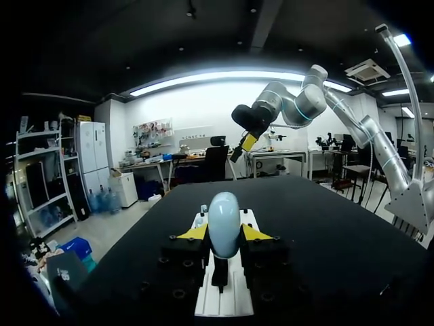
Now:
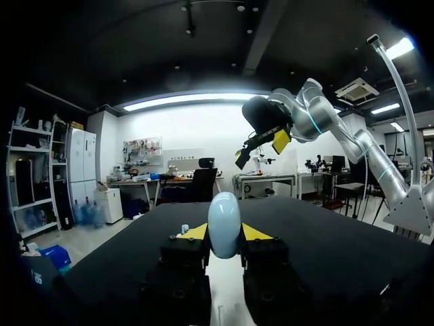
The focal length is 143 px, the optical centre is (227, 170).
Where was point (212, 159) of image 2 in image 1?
[223, 137]
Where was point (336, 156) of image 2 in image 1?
[347, 135]
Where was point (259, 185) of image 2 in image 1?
[270, 161]
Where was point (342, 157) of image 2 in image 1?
[353, 137]
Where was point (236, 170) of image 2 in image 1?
hidden
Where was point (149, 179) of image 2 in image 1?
[162, 160]
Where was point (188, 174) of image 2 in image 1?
[200, 152]
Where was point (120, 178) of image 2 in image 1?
[132, 162]
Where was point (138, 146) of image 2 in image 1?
[148, 129]
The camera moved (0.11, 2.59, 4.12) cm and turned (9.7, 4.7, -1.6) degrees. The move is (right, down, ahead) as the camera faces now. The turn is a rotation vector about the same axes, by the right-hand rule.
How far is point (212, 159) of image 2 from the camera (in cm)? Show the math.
Match in image 1: (223, 137)
Lens distortion: small
Corrected for the turn = (223, 137) rotated by (-9.7, -4.7, 1.6) degrees = (212, 161)
Shift in y = 161 - 159 = 2 px, too small to triangulate
Estimated depth ≈ 217.7 cm
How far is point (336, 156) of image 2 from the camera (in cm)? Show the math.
Match in image 1: (347, 135)
Lens distortion: too large to triangulate
Estimated depth ≈ 312.5 cm
